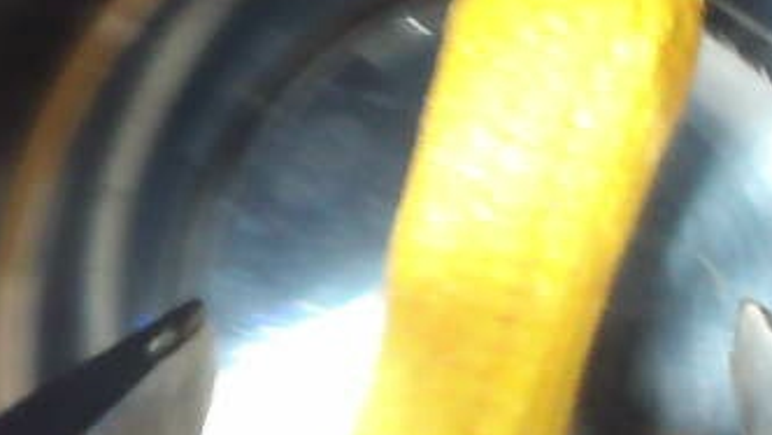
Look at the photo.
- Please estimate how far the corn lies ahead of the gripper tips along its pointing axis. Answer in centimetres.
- 1 cm
